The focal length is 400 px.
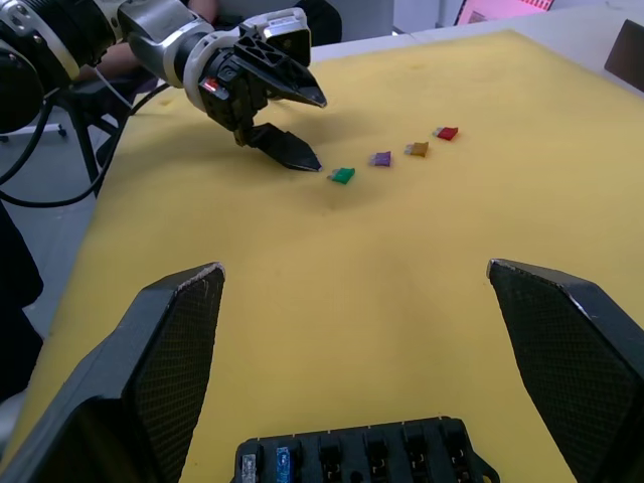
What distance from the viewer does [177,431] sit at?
7.1 centimetres

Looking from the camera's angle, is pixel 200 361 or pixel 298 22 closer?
pixel 200 361

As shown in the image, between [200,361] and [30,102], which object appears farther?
[30,102]

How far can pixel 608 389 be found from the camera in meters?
0.062

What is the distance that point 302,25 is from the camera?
0.339 m

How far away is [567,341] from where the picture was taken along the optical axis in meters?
0.072

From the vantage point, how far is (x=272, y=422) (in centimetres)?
17.6

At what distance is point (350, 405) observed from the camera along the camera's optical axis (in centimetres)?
18.0

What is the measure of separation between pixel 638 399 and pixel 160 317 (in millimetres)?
75

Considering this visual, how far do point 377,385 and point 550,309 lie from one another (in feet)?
0.405

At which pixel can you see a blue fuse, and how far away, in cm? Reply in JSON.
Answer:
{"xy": [283, 462], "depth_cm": 13.8}

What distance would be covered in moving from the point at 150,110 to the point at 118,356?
17.71 inches

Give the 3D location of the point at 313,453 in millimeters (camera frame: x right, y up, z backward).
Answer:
(-2, -79, -143)

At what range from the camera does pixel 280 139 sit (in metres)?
0.348

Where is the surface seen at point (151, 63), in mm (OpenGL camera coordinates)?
(-144, 150, -337)

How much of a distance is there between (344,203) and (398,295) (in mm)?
92

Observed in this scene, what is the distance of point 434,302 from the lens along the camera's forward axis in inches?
8.51

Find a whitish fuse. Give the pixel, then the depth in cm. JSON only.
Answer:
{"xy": [249, 464], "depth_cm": 14.1}

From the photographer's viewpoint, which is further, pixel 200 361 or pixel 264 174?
pixel 264 174
